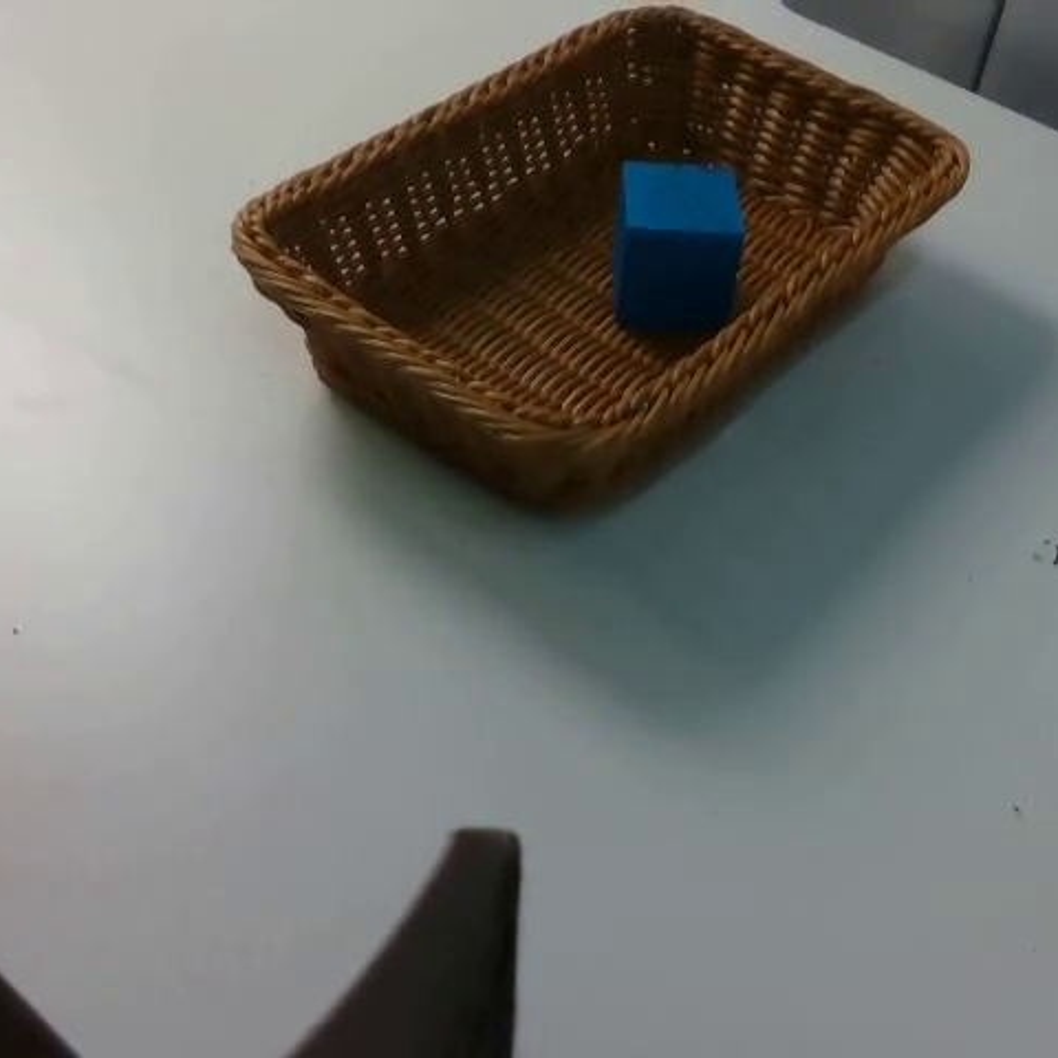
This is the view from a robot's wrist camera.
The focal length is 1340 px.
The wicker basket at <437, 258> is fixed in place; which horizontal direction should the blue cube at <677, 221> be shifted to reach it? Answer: left
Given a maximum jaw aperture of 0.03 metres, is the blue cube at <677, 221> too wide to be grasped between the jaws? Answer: yes
